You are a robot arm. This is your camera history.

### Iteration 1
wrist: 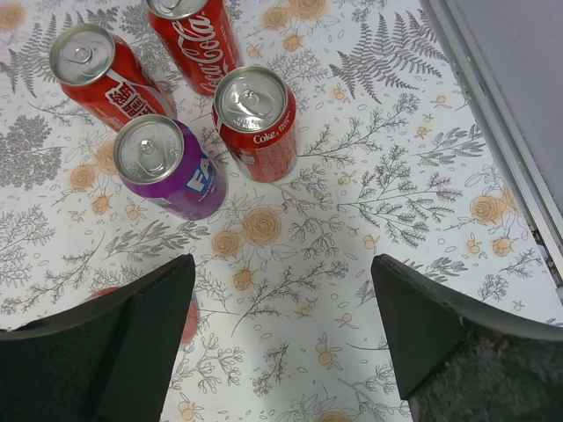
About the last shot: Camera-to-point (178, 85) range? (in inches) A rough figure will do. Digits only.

15


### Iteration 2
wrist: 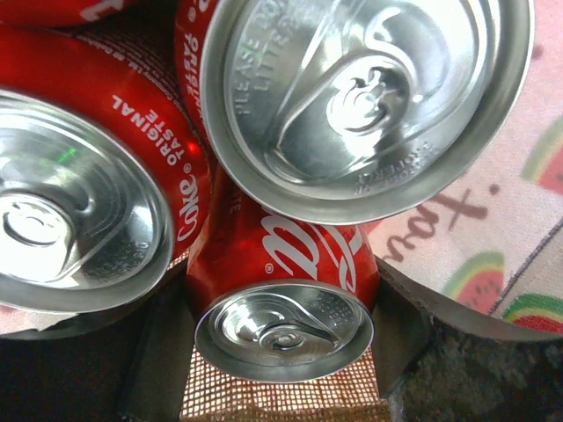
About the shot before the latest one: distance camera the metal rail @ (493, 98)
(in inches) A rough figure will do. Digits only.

14

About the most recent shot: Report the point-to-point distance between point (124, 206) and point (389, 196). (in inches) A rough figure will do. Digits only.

2

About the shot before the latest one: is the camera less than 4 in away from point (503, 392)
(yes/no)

Yes.

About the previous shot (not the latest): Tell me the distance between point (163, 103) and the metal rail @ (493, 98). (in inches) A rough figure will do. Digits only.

13

